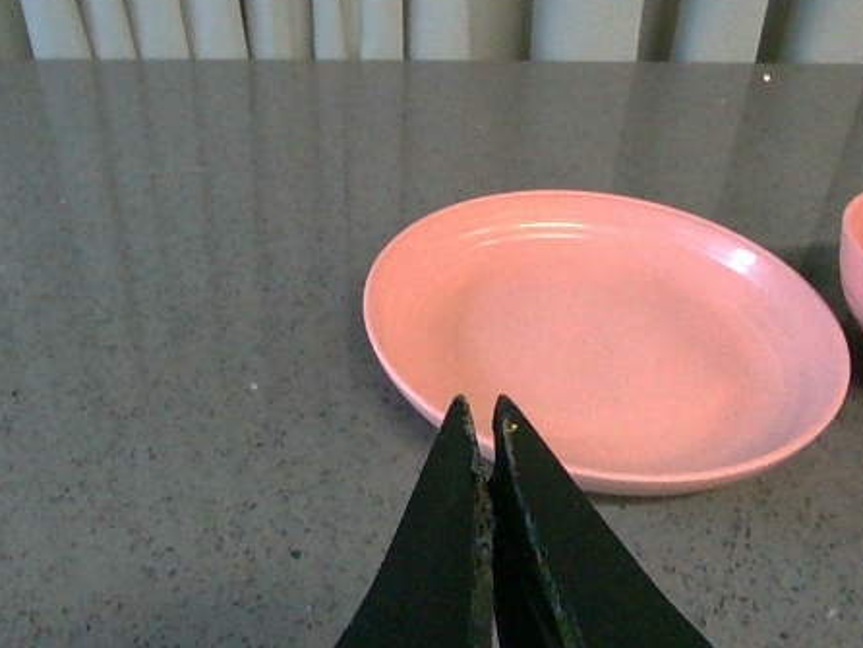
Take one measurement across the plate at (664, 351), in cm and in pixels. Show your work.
Actual size ≈ 18.6 cm
Edge pixels: (371, 266), (834, 414)
Apparent size = √((834 − 371)² + (414 − 266)²) = 486 px
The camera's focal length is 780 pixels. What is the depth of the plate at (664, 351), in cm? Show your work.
Depth = focal length × actual size / apparent size = 780 × 18.6 / 486 = 29.9 cm
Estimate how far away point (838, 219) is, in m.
0.446
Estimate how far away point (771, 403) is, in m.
0.297
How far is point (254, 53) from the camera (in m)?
0.697
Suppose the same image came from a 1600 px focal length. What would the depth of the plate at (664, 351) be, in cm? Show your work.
Depth = focal length × actual size / apparent size = 1600 × 18.6 / 486 = 61.2 cm
